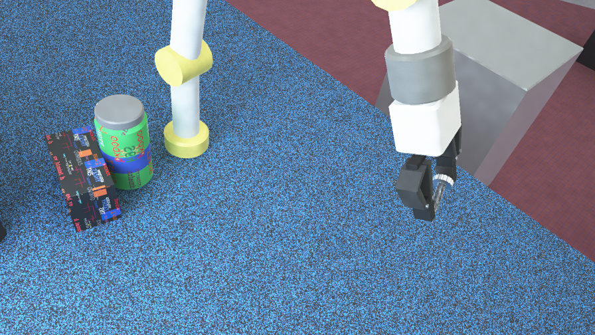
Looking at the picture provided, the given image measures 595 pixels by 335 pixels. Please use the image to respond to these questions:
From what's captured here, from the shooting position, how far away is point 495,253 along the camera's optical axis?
72.7 centimetres

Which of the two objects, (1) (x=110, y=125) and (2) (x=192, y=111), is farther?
(2) (x=192, y=111)

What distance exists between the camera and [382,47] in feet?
8.35

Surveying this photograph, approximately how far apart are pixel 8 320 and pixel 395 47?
0.55 m

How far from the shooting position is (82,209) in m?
0.61

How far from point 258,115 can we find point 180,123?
18.8cm

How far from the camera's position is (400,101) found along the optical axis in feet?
1.44

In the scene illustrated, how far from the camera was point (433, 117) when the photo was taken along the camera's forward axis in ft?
1.39

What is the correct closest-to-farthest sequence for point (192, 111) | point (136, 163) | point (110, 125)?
point (110, 125) < point (136, 163) < point (192, 111)

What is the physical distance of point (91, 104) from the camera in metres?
0.83

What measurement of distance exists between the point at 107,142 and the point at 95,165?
3.6 cm

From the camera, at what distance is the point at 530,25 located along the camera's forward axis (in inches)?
58.13

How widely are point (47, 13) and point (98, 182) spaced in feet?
2.02

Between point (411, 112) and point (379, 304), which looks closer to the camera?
point (411, 112)

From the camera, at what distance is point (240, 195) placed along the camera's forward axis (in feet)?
2.39

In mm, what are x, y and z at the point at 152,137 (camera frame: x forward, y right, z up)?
(791, -256, 53)

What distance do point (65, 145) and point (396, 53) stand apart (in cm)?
48.8

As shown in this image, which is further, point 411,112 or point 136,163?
point 136,163

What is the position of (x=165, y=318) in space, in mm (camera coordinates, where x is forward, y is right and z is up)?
(572, -168, -192)

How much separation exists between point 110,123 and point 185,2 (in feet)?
0.62

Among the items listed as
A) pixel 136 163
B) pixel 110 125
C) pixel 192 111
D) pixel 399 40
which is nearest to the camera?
pixel 399 40

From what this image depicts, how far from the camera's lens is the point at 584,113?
2387 millimetres

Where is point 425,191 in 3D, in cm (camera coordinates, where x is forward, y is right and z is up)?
(47.2, 13.5, -2.6)
